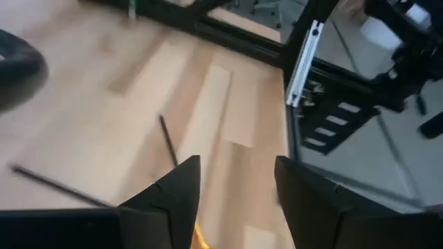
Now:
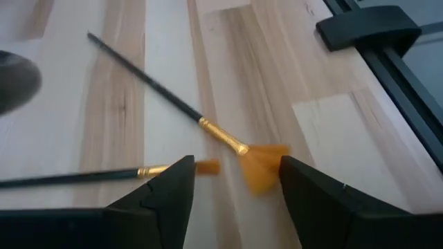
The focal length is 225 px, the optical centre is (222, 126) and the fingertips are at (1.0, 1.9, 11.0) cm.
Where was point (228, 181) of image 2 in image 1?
out of view
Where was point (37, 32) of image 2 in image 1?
[121, 91]
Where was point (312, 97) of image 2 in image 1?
[257, 226]
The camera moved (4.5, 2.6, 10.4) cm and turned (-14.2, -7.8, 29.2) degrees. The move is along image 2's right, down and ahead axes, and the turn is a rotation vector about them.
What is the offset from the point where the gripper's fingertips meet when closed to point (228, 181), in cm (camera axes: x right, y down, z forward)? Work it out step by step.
Match in image 1: out of view, so can't triangulate
Estimated depth ≈ 11.2 cm
Right of the camera = (x - centre x) · depth / focal length = (228 - 222) · 11.2 / 225 = 0.3 cm
Down from the camera = (y - centre y) · depth / focal length = (181 - 126) · 11.2 / 225 = 2.7 cm
From the fingertips = (right, down, depth) - fingertips = (0.3, 2.7, 11.2) - (1.0, 1.9, 11.0) = (-0.7, 0.8, 0.2) cm
Would the fingertips close on that exact spot? yes
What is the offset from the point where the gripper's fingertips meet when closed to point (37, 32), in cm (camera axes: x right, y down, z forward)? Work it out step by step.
Match in image 1: (121, 91)
Lens distortion: small
Corrected for the turn = (121, 91) rotated by (14.2, 7.8, -29.2) degrees = (134, 84)
Shift in x = 134 - 37 = 97 px
Pixels from centre = 134 - 222 = -88 px
Depth = (focal length · move right - pixels from centre · move ahead) / shift = (225 · 4.5 - (-88) · 10.4) / 97 = (1012.5 - (-915.2)) / 97 = 1927.7 / 97 = 19.9 cm
Right of the camera ≈ -16.7 cm
Down from the camera ≈ -8.4 cm
From the fingertips = (right, down, depth) - fingertips = (-16.7, -8.4, 19.9) - (1.0, 1.9, 11.0) = (-17.7, -10.3, 8.9) cm
Would the fingertips close on that exact spot? no
